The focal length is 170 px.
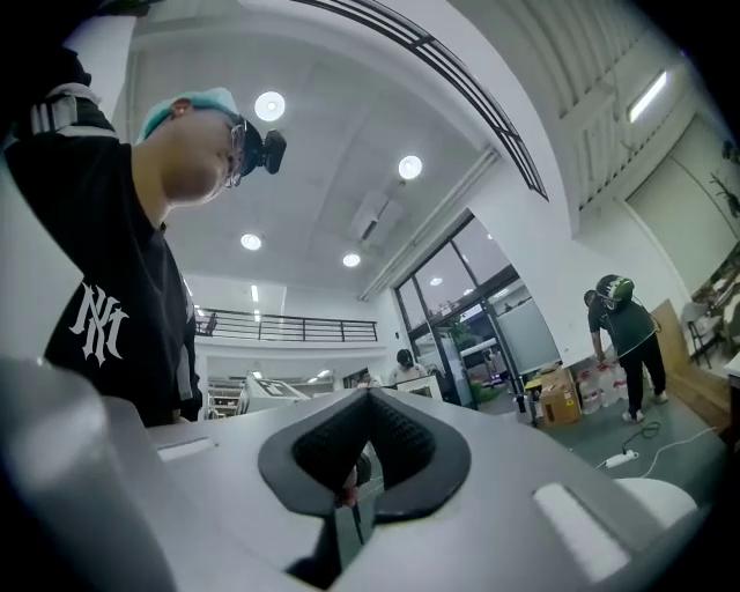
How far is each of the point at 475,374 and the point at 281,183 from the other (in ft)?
23.482

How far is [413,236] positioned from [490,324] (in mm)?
2971

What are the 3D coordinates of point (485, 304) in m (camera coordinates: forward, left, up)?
(3.518, -2.600, -0.060)

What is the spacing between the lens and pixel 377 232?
191.38 inches

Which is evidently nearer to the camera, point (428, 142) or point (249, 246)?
point (428, 142)

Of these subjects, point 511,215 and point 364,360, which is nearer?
point 511,215

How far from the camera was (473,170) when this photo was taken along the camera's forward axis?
9.899 ft

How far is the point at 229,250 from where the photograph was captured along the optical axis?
16.007 ft

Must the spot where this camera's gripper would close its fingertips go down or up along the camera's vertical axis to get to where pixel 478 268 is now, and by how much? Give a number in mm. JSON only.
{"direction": "up", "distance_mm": 836}

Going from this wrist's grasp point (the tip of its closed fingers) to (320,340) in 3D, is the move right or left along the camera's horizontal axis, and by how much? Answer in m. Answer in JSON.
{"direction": "left", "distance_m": 1.551}

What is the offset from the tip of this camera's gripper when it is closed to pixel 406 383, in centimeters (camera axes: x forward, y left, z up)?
(138.8, -34.5, -68.8)

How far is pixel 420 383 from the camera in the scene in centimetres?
151.9

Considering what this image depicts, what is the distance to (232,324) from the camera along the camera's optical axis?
467.2cm

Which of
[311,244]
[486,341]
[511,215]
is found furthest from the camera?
[311,244]

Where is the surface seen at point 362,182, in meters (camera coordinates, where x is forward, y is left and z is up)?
(4.097, 0.181, 3.175)

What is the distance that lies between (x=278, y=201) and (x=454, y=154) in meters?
4.829

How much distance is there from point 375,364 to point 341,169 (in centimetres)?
632.7

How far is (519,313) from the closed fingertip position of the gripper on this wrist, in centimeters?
406.3

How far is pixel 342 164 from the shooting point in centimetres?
366.5

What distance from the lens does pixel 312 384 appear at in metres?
8.071

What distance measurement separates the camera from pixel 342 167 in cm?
371.7

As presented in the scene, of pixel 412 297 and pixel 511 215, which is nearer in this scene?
pixel 511 215

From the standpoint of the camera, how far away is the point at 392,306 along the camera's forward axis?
19.405ft

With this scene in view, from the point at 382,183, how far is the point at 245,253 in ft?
16.210

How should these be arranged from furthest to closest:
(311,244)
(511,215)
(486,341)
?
(311,244)
(486,341)
(511,215)

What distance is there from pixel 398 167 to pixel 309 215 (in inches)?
110.83

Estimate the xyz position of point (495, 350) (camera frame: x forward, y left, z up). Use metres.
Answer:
(3.550, -2.990, -1.161)
